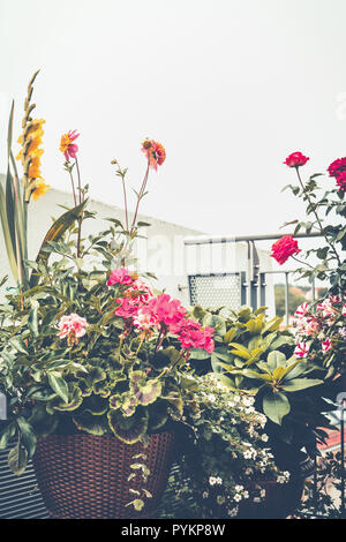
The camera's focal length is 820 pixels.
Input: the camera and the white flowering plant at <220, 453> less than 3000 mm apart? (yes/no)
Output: Yes.
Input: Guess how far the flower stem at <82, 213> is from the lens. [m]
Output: 2.288
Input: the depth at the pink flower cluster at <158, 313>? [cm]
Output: 208.9
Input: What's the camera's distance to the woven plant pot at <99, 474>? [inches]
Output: 82.6
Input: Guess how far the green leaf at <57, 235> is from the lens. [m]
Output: 2.301
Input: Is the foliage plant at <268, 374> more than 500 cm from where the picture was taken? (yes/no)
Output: No.
